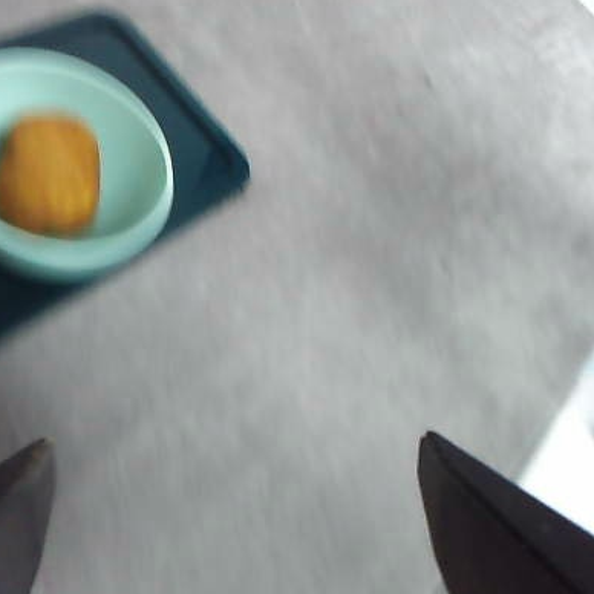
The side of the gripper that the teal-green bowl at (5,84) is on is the left.
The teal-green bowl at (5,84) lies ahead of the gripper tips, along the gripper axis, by 28 cm.
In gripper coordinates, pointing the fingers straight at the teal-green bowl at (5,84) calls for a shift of 13 cm to the left and 4 cm up.
